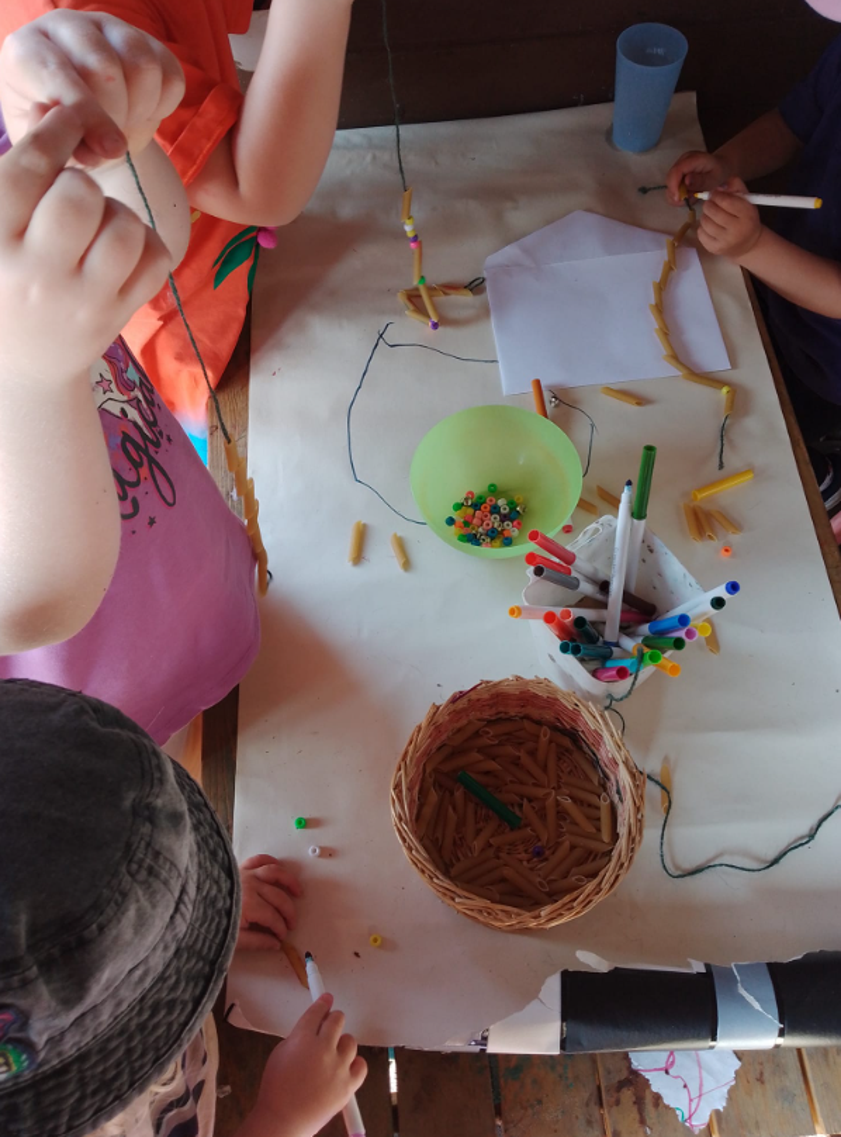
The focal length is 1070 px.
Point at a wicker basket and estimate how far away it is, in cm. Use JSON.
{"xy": [591, 752], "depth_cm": 76.6}
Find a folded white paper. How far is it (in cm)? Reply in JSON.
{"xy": [595, 307], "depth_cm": 99.2}
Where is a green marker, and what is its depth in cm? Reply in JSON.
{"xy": [639, 515], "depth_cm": 73.3}
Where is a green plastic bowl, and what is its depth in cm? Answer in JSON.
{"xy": [498, 463], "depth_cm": 90.2}
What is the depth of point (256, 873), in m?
0.74
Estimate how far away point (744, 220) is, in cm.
95.2
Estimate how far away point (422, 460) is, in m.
0.90
